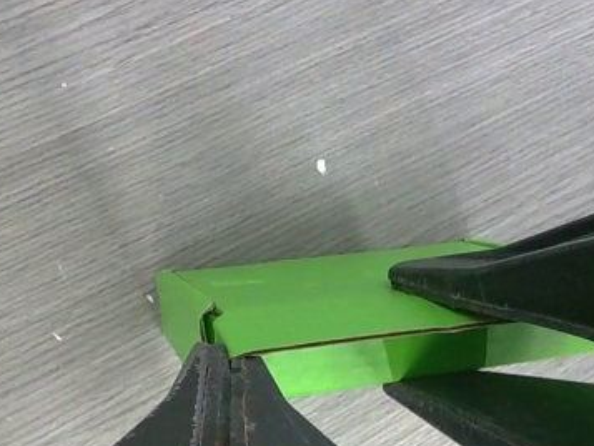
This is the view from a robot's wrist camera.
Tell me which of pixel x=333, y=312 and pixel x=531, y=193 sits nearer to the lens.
Pixel x=333, y=312.

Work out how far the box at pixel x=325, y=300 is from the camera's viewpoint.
About 17.6 cm.

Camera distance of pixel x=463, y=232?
About 27.2 cm.

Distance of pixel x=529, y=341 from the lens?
About 18.4 cm.

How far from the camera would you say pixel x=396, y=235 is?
About 26.1 cm.

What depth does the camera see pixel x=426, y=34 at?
About 26.5 cm.

